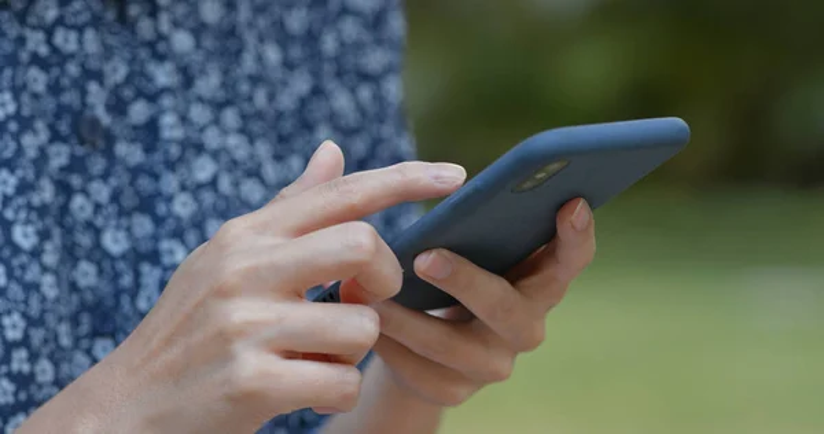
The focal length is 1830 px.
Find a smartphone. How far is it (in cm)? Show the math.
Pixel: (530, 198)
Edge pixels: (313, 300), (679, 118)
Span in pixels = √((679 − 313)² + (300 − 118)²) = 409 px
Real span ≈ 14.2 cm
Distance from the camera = focal length × real span ÷ span in pixels = 1830 × 14.2 ÷ 409 = 63.5 cm
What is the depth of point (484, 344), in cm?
72.7
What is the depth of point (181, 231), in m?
0.775
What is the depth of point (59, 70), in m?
0.743
